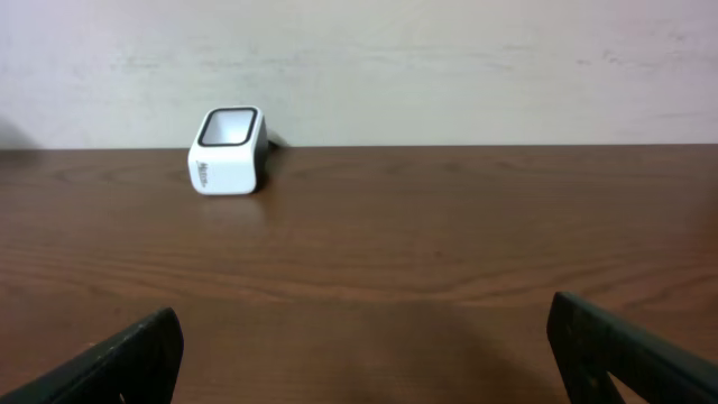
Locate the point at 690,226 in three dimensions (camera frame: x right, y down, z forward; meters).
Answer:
(0.369, 0.028, 0.398)

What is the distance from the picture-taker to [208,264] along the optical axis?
37.4 cm

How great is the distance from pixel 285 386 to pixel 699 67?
68.4cm

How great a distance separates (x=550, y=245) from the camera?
0.38 metres

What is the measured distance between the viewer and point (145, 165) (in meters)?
0.59

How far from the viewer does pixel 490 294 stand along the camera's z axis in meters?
0.32

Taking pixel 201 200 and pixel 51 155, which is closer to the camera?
pixel 201 200

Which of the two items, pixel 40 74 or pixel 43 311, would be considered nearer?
pixel 43 311

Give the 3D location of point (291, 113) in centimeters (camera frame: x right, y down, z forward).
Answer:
(-10.7, -14.3, 60.2)

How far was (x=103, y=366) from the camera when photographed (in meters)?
0.07

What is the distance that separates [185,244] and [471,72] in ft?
1.51

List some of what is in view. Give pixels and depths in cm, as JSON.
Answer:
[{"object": "pale wall", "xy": [448, 67], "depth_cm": 54.4}, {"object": "scanner", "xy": [229, 150], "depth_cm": 47.0}]

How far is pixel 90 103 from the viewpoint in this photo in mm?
620

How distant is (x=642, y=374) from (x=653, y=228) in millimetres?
431

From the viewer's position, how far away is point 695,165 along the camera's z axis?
1.700 ft

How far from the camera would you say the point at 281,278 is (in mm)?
352

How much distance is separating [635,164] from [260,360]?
569mm

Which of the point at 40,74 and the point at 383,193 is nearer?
the point at 383,193
